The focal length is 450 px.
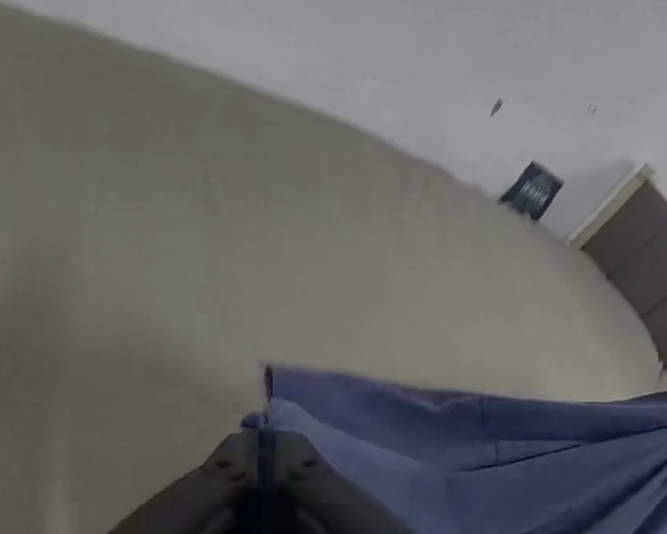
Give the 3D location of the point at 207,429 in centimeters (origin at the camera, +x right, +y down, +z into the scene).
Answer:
(-9.1, 12.2, 30.7)

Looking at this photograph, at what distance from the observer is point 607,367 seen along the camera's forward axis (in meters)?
0.802

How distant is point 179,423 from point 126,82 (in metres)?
0.492

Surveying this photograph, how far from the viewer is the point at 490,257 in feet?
2.677

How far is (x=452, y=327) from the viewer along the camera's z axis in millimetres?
583

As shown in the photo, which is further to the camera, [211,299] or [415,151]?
[415,151]

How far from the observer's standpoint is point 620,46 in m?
0.889

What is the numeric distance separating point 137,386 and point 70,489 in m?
0.092

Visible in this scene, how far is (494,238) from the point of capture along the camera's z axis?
0.895m

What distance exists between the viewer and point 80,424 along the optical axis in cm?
25.3

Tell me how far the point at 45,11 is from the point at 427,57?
757 millimetres

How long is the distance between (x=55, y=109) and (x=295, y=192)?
1.067ft

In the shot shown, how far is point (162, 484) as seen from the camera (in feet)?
0.856

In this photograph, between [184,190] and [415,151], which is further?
[415,151]

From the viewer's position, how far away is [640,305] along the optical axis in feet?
3.499

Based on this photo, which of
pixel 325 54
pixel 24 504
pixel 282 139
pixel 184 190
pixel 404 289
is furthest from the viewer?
pixel 325 54

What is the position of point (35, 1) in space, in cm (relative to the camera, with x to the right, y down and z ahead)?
(-52.1, -48.4, 58.1)

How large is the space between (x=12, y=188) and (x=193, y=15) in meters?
0.531

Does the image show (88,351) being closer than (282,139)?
Yes

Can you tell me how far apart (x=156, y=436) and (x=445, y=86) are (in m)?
0.897

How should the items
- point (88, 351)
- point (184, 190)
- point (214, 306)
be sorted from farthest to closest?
1. point (184, 190)
2. point (214, 306)
3. point (88, 351)

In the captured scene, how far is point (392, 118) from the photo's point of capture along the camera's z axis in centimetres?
95.1

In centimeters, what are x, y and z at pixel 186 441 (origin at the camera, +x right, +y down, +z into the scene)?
(-10.2, 12.7, 29.2)
